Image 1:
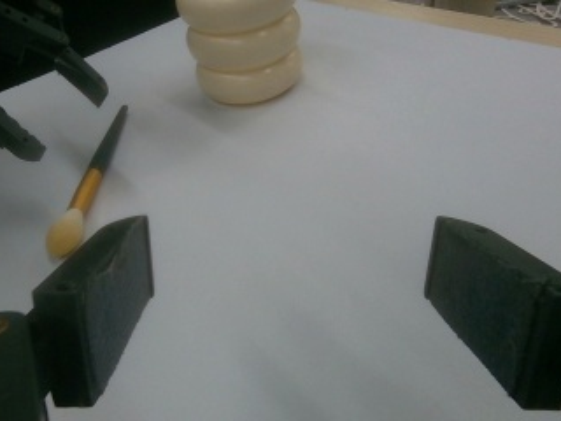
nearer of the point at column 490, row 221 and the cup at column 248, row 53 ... The point at column 490, row 221.
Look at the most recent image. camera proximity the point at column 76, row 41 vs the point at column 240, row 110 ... The point at column 240, row 110.
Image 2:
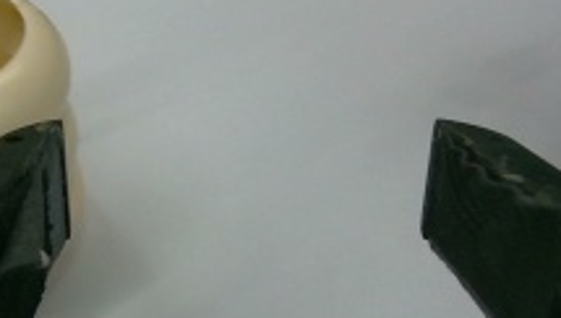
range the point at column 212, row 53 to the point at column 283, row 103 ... 6.2 cm.
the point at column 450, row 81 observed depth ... 37.6 cm.
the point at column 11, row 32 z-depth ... 20.9 cm.
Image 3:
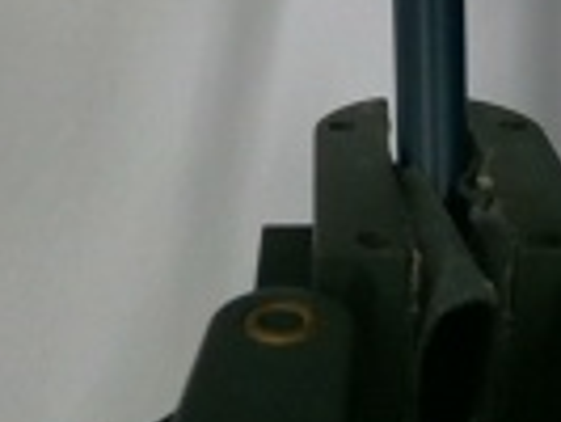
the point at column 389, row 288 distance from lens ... 7.8 cm.
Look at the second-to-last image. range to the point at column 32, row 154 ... 8.4 cm.
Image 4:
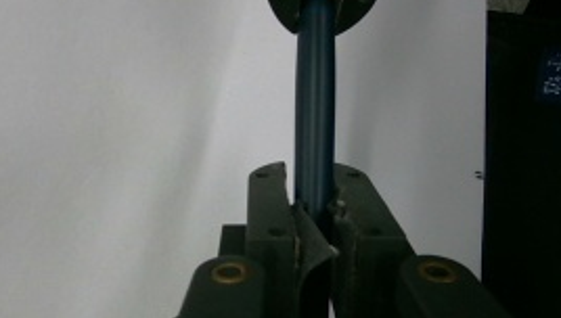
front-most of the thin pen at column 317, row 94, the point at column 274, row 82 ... The thin pen at column 317, row 94.
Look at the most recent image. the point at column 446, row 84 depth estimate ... 17.8 cm.
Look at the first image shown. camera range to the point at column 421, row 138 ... 29.3 cm.
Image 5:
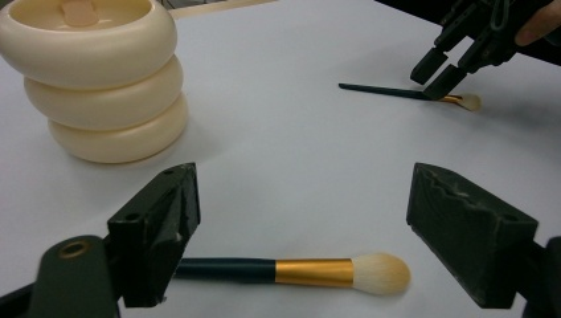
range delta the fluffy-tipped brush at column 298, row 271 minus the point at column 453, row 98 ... -17.4 cm.
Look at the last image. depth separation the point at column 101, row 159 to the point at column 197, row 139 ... 4.0 cm.
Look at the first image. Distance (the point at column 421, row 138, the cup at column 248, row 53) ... 15.3 cm.
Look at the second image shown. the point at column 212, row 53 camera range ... 35.9 cm.
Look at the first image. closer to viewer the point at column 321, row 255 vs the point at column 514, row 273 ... The point at column 514, row 273.
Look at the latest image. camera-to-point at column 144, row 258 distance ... 6.4 cm.
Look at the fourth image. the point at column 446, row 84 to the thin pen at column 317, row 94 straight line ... 10.6 cm.
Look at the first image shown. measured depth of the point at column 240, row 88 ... 33.4 cm.
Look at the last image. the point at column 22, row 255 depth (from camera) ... 16.3 cm.
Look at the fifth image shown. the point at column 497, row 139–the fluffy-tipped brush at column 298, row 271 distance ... 27.0 cm.
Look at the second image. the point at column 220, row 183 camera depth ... 28.1 cm.
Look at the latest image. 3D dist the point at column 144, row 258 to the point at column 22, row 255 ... 15.6 cm.
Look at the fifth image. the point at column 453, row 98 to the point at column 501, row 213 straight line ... 32.5 cm.
